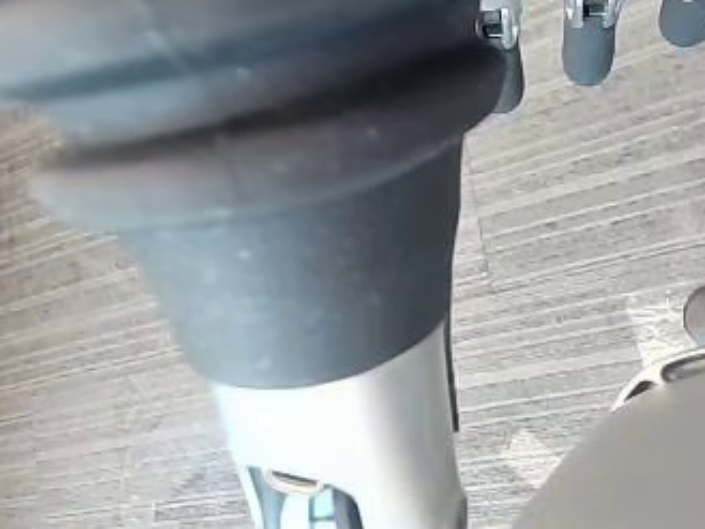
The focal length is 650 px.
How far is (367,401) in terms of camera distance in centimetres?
6.6

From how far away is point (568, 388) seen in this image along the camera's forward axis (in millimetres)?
613

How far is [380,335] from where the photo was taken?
64mm

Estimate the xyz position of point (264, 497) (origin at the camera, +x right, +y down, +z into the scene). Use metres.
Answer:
(-0.008, 0.023, 0.066)

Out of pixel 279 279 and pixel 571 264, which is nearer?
pixel 279 279

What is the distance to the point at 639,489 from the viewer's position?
94 millimetres

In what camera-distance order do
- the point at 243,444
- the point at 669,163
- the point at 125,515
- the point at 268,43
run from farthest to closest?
the point at 125,515, the point at 669,163, the point at 243,444, the point at 268,43

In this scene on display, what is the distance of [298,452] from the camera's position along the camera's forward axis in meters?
0.065

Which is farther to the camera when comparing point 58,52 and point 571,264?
point 571,264

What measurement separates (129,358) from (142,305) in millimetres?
70

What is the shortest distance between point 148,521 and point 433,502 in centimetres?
87.0

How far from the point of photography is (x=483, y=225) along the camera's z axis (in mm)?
668

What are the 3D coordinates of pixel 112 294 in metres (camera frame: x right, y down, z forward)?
(-0.308, 0.038, 0.920)

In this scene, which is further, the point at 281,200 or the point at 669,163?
the point at 669,163

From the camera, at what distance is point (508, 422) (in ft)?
2.098

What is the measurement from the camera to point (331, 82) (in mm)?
50

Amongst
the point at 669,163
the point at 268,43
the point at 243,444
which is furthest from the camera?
the point at 669,163

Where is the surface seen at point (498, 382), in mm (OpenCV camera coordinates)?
(148, 120, 648)

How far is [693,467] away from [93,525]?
0.940 metres

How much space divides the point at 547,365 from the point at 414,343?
1.950ft

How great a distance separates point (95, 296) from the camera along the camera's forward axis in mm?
936

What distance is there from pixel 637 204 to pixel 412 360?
1.950 feet

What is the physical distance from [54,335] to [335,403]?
993 mm
